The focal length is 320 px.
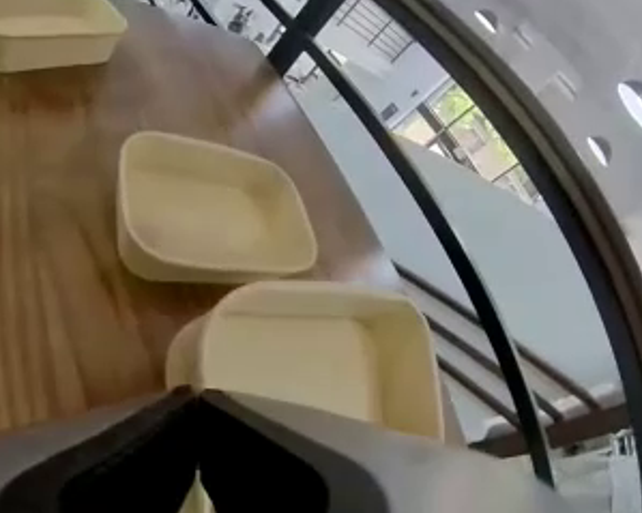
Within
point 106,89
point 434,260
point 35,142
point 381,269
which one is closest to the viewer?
point 35,142

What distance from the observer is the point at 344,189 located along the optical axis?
1.689 ft

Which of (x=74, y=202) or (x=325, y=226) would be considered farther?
(x=325, y=226)

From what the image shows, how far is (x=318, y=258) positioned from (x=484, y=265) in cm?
199.6

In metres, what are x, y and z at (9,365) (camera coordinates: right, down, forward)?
(-0.169, 0.069, 0.124)

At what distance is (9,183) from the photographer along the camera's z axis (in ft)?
0.51

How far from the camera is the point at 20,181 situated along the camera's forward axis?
0.16 meters

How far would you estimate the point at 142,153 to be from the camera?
229 millimetres

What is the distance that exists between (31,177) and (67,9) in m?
0.25

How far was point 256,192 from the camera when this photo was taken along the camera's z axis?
1.071 ft

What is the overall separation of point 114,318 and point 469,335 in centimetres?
231.3

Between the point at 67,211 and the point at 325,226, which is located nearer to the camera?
the point at 67,211

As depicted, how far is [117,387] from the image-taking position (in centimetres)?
16.8

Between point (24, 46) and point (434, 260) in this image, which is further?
point (434, 260)

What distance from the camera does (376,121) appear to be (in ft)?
2.12

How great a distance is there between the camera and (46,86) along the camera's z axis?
20.3 cm

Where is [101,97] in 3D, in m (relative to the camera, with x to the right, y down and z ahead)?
(-0.205, -0.161, 0.248)

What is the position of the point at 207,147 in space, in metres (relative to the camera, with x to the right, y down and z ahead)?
(-0.095, -0.097, 0.264)

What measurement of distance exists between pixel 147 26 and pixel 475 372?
2474mm

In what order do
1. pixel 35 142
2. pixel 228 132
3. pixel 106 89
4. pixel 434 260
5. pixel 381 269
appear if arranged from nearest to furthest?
pixel 35 142 → pixel 106 89 → pixel 228 132 → pixel 381 269 → pixel 434 260

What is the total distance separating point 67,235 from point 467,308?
7.564 ft

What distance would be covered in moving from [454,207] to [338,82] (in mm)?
1707

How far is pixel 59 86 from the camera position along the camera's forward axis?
0.701 ft
